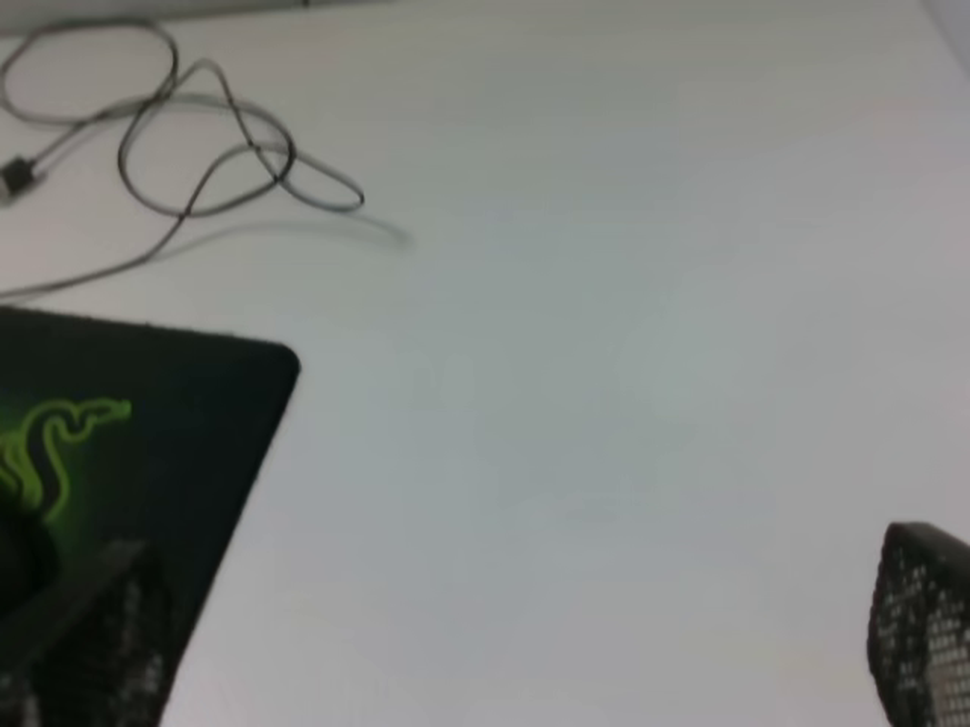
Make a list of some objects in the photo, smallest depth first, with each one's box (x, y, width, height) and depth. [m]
black mouse pad: [0, 309, 299, 345], 0.436 m
black USB cable: [0, 18, 365, 286], 0.598 m

